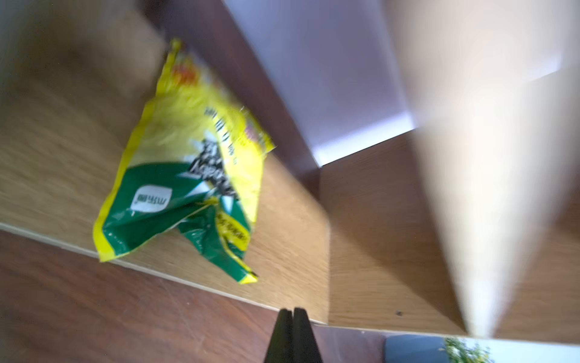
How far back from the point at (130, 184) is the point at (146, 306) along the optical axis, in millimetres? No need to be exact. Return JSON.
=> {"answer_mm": 26}
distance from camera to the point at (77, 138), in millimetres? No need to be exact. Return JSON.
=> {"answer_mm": 113}
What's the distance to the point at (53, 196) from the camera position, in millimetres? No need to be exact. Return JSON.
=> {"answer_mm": 104}
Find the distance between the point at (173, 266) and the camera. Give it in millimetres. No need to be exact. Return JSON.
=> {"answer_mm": 136}
